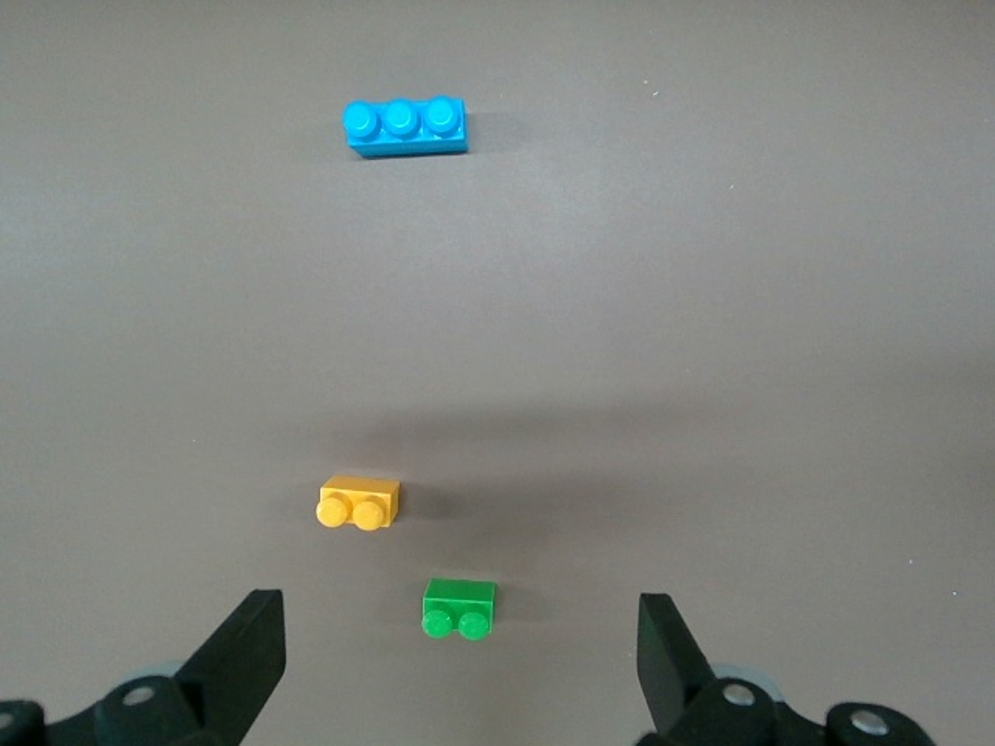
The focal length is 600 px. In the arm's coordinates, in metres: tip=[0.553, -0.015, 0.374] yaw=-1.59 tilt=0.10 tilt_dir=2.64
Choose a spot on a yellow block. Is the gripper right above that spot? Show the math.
Yellow block: at (361, 501)
Spot straight below the gripper: (509, 376)
Gap right in the picture ≈ -0.127 m
Gap up in the picture ≈ -0.099 m
Picture right, in the arm's axes = (cos(yaw), sin(yaw)) = (cos(-1.59), sin(-1.59)) = (-0.019, -1.000)
Picture up, in the arm's axes = (-sin(yaw), cos(yaw)) = (1.000, -0.019)
Move = gap right * picture right + gap up * picture up = -0.127 * (-0.019, -1.000) + (-0.099) * (1.000, -0.019) = (-0.097, 0.129) m
Goal = tip + move = (0.553, -0.015) + (-0.097, 0.129) = (0.456, 0.114) m
Length of the move = sqrt((-0.097)^2 + 0.129^2) = 0.161 m
Lined up (within 0.02 m)? 0.161 >= 0.02, so no
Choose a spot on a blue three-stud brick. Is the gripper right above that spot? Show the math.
Blue three-stud brick: at (398, 128)
Spot straight below the gripper: (509, 376)
Gap right in the picture ≈ -0.080 m
Gap up in the picture ≈ 0.203 m
Picture right, in the arm's axes = (cos(yaw), sin(yaw)) = (cos(-1.59), sin(-1.59)) = (-0.019, -1.000)
Picture up, in the arm's axes = (-sin(yaw), cos(yaw)) = (1.000, -0.019)
Move = gap right * picture right + gap up * picture up = -0.080 * (-0.019, -1.000) + 0.203 * (1.000, -0.019) = (0.205, 0.076) m
Goal = tip + move = (0.553, -0.015) + (0.205, 0.076) = (0.758, 0.061) m
Length of the move = sqrt(0.205^2 + 0.076^2) = 0.219 m
Lined up (within 0.02 m)? 0.219 >= 0.02, so no
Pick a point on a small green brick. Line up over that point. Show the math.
Small green brick: at (454, 605)
Spot straight below the gripper: (509, 376)
Gap right in the picture ≈ -0.050 m
Gap up in the picture ≈ -0.198 m
Picture right, in the arm's axes = (cos(yaw), sin(yaw)) = (cos(-1.59), sin(-1.59)) = (-0.019, -1.000)
Picture up, in the arm's axes = (-sin(yaw), cos(yaw)) = (1.000, -0.019)
Move = gap right * picture right + gap up * picture up = -0.050 * (-0.019, -1.000) + (-0.198) * (1.000, -0.019) = (-0.197, 0.054) m
Goal = tip + move = (0.553, -0.015) + (-0.197, 0.054) = (0.356, 0.039) m
Length of the move = sqrt((-0.197)^2 + 0.054^2) = 0.204 m
Lined up already (within 0.02 m)? 0.204 >= 0.02, so no
